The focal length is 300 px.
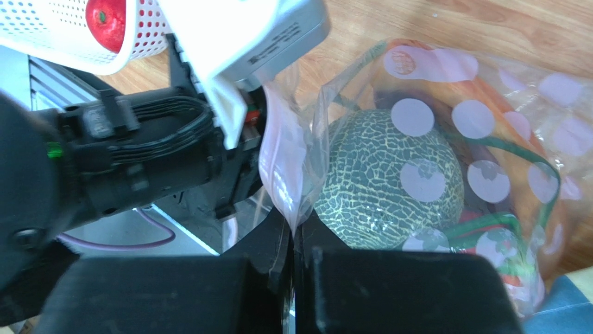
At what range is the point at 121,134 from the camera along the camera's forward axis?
0.136 m

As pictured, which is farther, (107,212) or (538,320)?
(538,320)

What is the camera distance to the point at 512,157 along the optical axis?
0.214 metres

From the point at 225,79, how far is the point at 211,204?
9.3 cm

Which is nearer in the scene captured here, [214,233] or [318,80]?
[318,80]

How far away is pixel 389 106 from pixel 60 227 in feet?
0.627

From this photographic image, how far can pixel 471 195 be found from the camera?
197 mm

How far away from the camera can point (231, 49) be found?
0.338 ft

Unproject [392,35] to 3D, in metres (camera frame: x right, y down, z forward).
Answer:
(0.093, -0.121, 0.276)

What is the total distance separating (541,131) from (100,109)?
1.008 feet

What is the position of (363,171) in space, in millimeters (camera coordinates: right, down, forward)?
(42, 3, 177)

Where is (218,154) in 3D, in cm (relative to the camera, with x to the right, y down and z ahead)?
(-3.8, -0.6, 15.2)

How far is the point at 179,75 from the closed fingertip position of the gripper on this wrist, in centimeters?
8.8

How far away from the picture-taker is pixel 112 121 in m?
0.134

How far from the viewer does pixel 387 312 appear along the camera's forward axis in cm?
3.0

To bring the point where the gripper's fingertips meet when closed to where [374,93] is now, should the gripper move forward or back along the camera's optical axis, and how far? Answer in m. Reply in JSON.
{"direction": "forward", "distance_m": 0.056}

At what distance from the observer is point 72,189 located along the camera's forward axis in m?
0.123

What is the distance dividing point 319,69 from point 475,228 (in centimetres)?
21.1

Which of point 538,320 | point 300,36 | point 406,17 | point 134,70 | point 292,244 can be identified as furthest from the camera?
point 134,70

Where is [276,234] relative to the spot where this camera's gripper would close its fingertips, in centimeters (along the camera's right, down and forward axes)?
(-0.5, 0.4, -5.5)

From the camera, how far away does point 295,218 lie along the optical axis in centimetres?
10.5

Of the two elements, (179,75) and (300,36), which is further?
(179,75)

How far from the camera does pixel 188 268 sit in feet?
0.109

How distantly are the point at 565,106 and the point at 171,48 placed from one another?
288mm

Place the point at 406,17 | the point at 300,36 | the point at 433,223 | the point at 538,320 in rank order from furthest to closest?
1. the point at 406,17
2. the point at 538,320
3. the point at 433,223
4. the point at 300,36

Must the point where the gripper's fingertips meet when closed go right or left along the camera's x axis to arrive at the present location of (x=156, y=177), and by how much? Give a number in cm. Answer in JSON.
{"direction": "left", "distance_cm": 6.6}

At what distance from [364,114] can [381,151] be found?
0.029 meters
